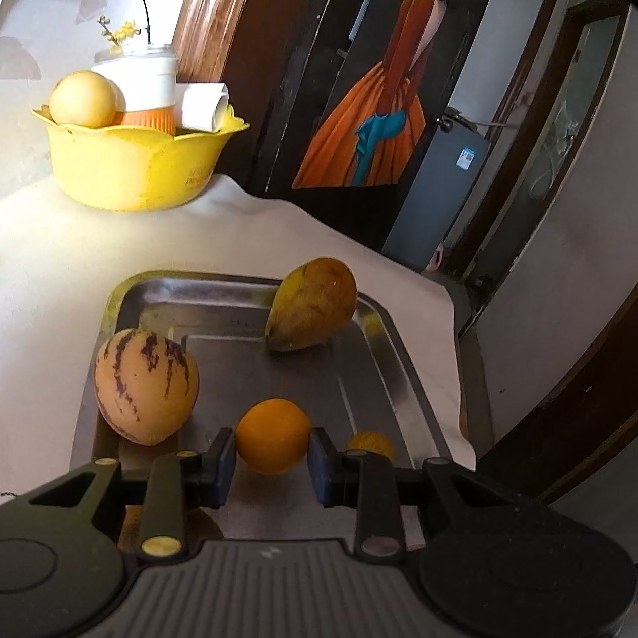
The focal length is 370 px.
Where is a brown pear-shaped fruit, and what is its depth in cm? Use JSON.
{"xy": [316, 299], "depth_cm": 22.9}
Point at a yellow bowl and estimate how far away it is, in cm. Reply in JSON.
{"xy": [117, 167], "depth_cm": 26.7}
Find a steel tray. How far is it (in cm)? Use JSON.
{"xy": [353, 383], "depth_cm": 24.5}
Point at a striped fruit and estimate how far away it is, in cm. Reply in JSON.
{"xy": [145, 379], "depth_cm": 15.5}
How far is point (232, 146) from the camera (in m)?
0.521
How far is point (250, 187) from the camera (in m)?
0.667
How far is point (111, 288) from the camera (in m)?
0.253
